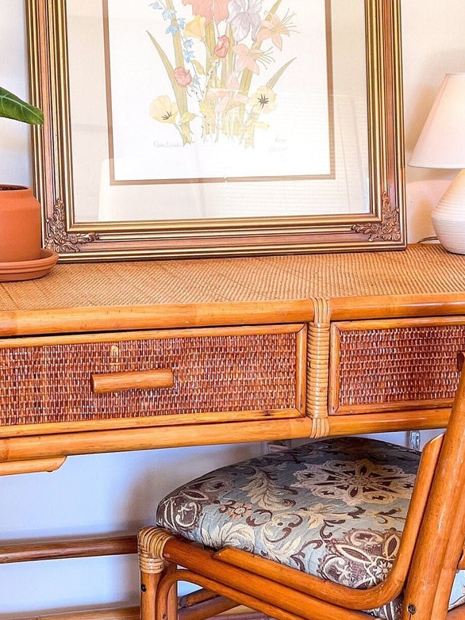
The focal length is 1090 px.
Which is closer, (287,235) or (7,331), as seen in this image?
(7,331)

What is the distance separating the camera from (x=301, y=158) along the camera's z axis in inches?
79.5

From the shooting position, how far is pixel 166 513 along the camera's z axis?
1657 mm

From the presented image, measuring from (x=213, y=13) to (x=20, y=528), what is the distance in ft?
3.37

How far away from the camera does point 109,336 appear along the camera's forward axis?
148 cm

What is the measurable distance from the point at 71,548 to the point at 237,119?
841 millimetres

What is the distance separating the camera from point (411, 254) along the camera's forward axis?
200cm

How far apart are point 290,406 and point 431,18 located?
3.09 feet

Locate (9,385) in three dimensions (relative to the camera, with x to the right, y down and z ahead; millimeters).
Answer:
(-300, 102, 1451)

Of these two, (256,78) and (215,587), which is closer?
(215,587)

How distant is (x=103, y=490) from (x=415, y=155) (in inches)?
33.7

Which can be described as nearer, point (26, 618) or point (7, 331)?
point (7, 331)

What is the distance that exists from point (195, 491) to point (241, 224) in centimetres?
54

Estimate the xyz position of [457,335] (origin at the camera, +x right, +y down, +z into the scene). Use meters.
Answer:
(0.33, 0.04, 1.62)

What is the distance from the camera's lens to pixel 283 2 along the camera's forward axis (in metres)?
1.99

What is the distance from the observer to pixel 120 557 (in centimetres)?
213

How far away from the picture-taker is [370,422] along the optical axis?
160 cm

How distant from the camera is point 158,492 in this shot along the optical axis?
7.04ft

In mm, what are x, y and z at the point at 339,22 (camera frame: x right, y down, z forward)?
(195, -532, 2023)

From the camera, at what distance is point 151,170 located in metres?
1.94

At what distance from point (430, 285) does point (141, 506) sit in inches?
30.7
